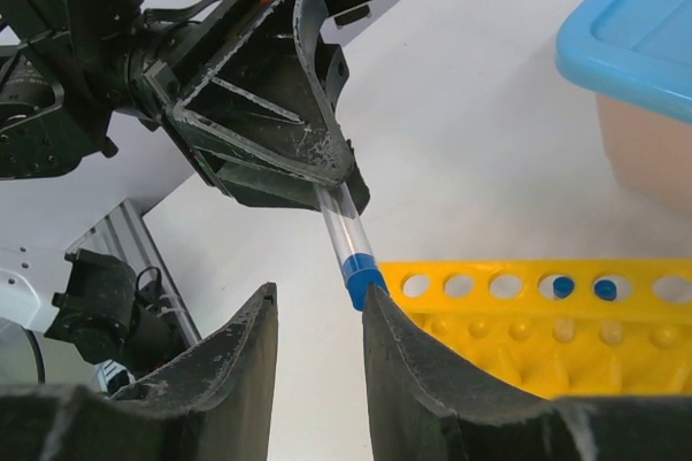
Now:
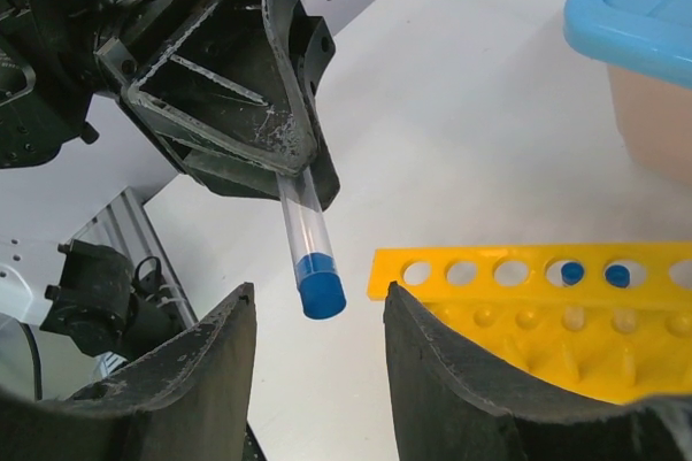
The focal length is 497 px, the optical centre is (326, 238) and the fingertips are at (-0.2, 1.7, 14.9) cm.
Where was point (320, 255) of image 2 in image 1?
[363, 255]
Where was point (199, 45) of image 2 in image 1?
[236, 69]
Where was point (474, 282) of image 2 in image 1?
[470, 294]
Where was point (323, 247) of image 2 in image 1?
[365, 249]
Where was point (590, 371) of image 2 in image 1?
[579, 381]
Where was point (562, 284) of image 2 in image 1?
[554, 297]
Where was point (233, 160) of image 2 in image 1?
[273, 173]
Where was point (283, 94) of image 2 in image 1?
[318, 114]
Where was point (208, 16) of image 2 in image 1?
[244, 43]
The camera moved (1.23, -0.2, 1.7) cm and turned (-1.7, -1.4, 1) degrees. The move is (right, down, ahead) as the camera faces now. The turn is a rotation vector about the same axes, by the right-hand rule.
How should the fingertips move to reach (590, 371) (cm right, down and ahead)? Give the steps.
Match in image 1: (579, 381)
Lens distortion: small
Without the rotation = (579, 381) rotated by (1.7, 1.4, -1) degrees = (595, 362)
Parallax in y = 362 - 371 = -9 px, too small to triangulate
Estimated depth: about 33.0 cm
Right of the camera: about 17.7 cm
Down from the camera: about 9.0 cm
Offset = (right, down, depth) - fingertips = (17.7, 9.0, 33.0) - (-0.2, 1.7, 14.9) = (17.9, 7.3, 18.1) cm
Between the fingers? no
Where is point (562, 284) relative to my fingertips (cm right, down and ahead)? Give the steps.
Match in image 1: (554, 297)
Lens distortion: small
Without the rotation = (554, 297) rotated by (1.7, 1.4, -1) degrees = (569, 279)
Parallax in x = 569 - 562 = 7 px, too small to triangulate
Estimated depth: about 30.0 cm
Right of the camera: about 14.4 cm
Down from the camera: about 2.8 cm
Offset = (right, down, depth) - fingertips = (14.4, 2.8, 30.0) - (-0.2, 1.7, 14.9) = (14.6, 1.1, 15.1) cm
Between the fingers? no
